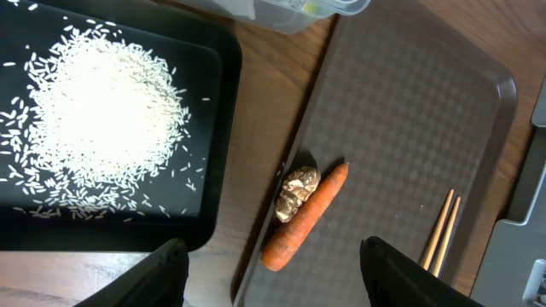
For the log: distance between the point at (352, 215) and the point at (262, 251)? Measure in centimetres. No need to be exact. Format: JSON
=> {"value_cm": 12}
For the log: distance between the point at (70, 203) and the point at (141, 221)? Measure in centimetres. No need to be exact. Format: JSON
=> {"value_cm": 6}
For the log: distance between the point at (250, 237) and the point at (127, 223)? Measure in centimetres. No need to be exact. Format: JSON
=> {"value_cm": 12}
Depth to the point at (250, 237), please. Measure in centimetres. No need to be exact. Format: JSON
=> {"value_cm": 29}
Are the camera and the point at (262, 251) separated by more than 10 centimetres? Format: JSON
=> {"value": true}
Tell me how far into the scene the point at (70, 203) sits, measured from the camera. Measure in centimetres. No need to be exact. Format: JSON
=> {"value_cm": 23}
